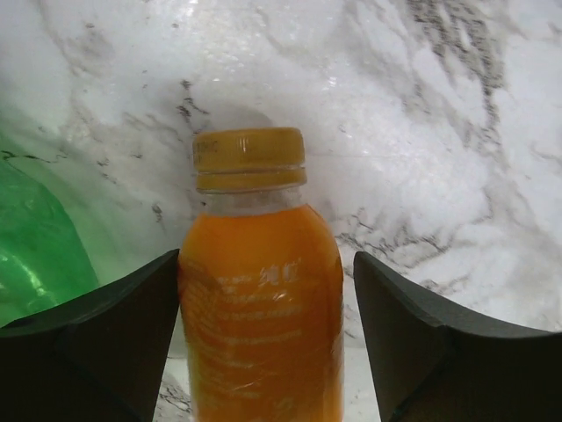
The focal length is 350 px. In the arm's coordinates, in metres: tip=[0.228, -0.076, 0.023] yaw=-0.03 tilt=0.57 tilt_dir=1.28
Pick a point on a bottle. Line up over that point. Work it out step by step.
Bottle: at (260, 281)
Going straight down, the gripper lands at: (268, 258)
Gap right in the image ≈ -0.006 m
Gap up in the image ≈ 0.015 m (measured parallel to the ground, though from here the point appears below the landing spot)
Image right, in the arm's axes = (cos(yaw), sin(yaw)) = (cos(-0.03), sin(-0.03)) = (1.000, -0.030)
Image up, in the arm's axes = (-sin(yaw), cos(yaw)) = (0.030, 1.000)
Move = gap right × image right + gap up × image up = -0.006 × (1.000, -0.030) + 0.015 × (0.030, 1.000) = (-0.006, 0.015) m
Target = tip + move = (0.228, -0.076) + (-0.006, 0.015) = (0.222, -0.061) m
Length of the move = √((-0.006)² + 0.015²) = 0.016 m
Lined up to begin with (within 0.02 m)? 0.016 < 0.02, so yes
